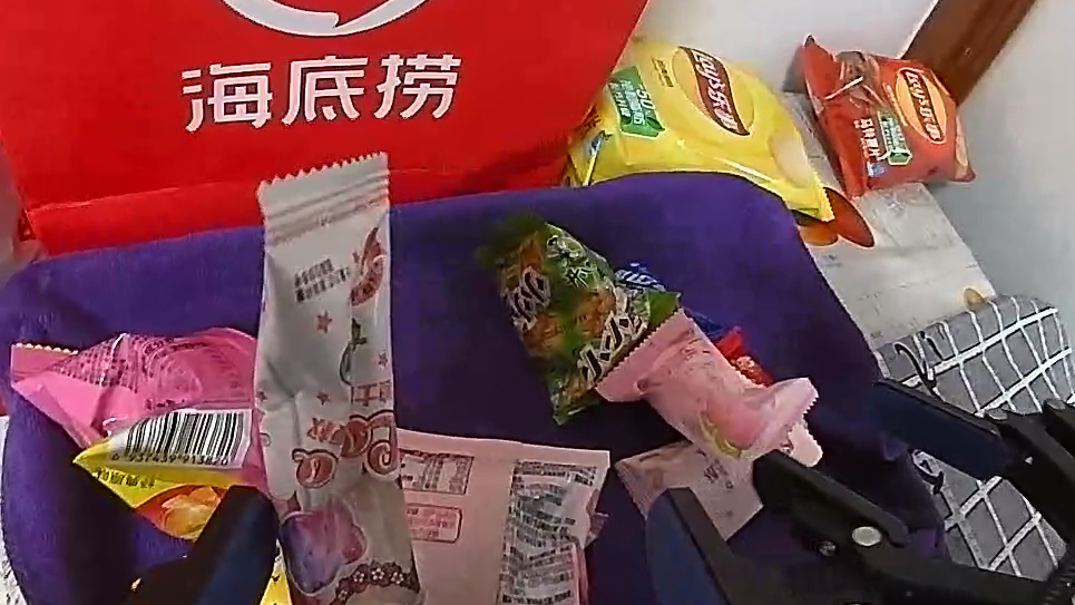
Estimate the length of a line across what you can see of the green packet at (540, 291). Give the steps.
Physical size ≈ 6.9 cm
Opposite edges: (486, 245), (621, 360)
Size in pixels = √((621 - 486)² + (360 - 245)²) = 177 px
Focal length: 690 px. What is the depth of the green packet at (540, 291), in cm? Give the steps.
Distance = focal length · physical size / size in pixels = 690 · 6.9 / 177 = 26.9 cm
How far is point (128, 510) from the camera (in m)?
0.201
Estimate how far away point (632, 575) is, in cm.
23.6
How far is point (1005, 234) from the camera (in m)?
0.492
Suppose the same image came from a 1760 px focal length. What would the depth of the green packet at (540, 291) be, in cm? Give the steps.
Distance = focal length · physical size / size in pixels = 1760 · 6.9 / 177 = 68.6 cm
